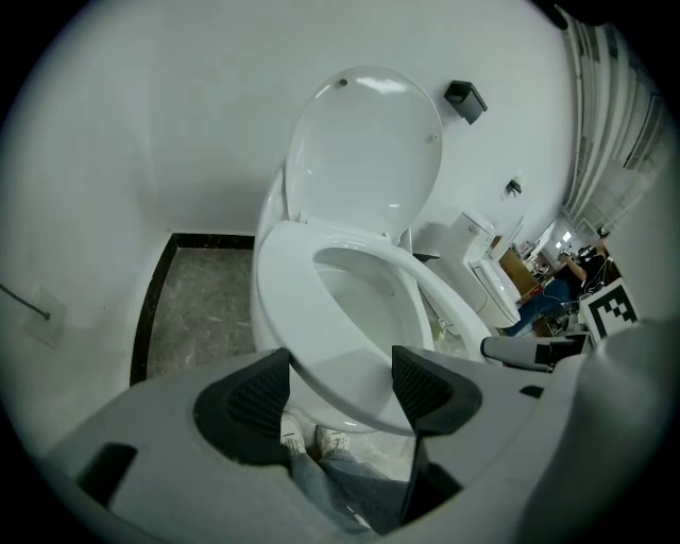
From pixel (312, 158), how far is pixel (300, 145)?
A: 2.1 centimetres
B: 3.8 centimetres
B: 3.8 centimetres
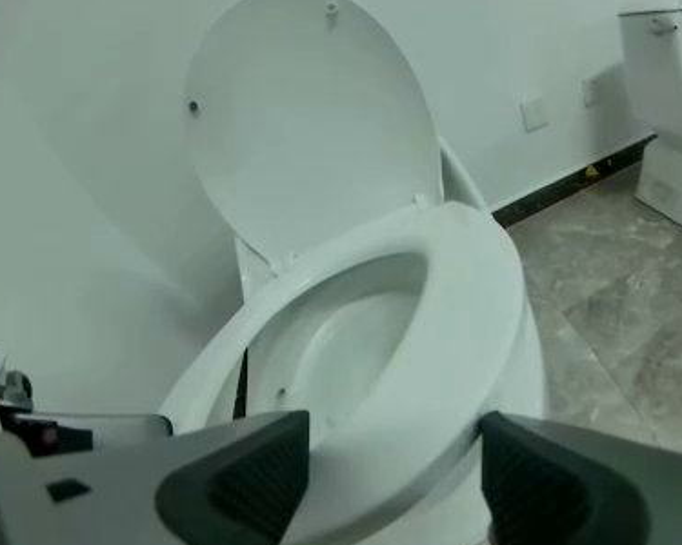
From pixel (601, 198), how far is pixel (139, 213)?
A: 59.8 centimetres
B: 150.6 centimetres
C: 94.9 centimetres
B: 150.6 centimetres
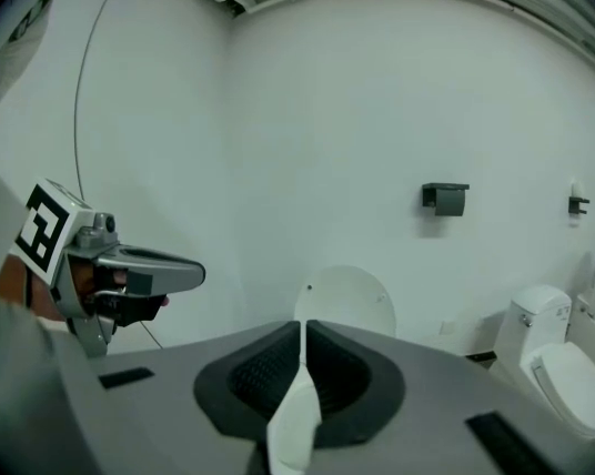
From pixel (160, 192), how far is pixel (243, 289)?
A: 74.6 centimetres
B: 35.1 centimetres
A: 74.6 centimetres
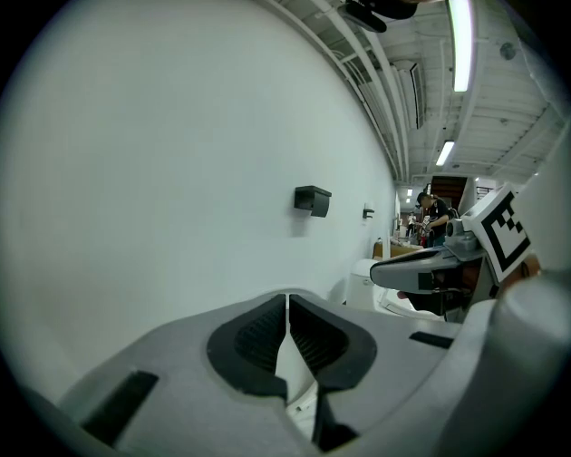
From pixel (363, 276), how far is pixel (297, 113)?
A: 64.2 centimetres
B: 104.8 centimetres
B: 104.8 centimetres
